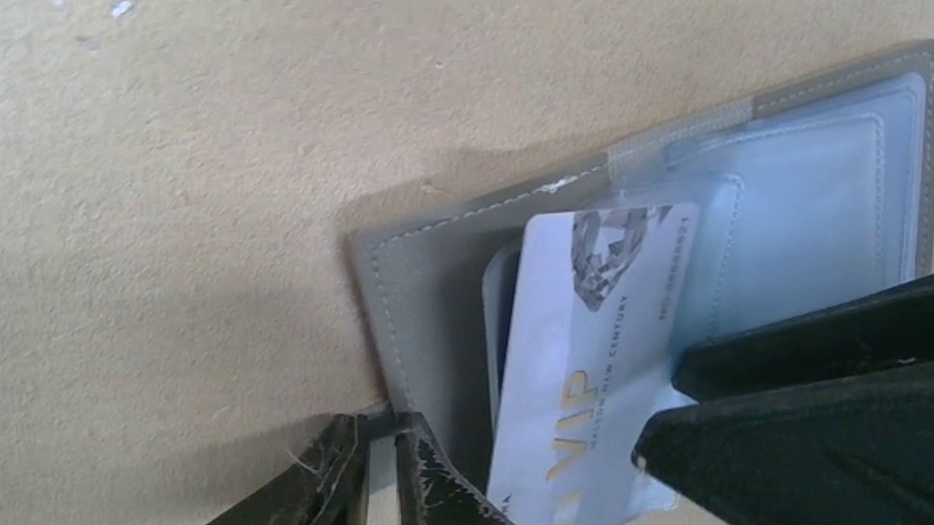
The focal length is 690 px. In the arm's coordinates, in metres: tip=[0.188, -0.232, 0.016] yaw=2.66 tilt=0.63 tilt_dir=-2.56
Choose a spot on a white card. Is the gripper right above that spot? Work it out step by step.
White card: at (605, 255)
Going straight down, the gripper lands at: (373, 419)
Gap right in the picture ~ 0.046 m
Gap up in the picture ~ 0.038 m
Picture right, in the arm's axes = (cos(yaw), sin(yaw)) = (cos(2.66), sin(2.66)) = (-0.886, 0.463)
Picture up, in the arm's axes = (-sin(yaw), cos(yaw)) = (-0.463, -0.886)
Move = gap right * picture right + gap up * picture up = 0.046 * (-0.886, 0.463) + 0.038 * (-0.463, -0.886) = (-0.058, -0.012) m
Target = tip + move = (0.188, -0.232) + (-0.058, -0.012) = (0.130, -0.244) m
Length of the move = sqrt((-0.058)**2 + (-0.012)**2) = 0.059 m
Lined up (within 0.02 m)? 0.059 >= 0.02, so no
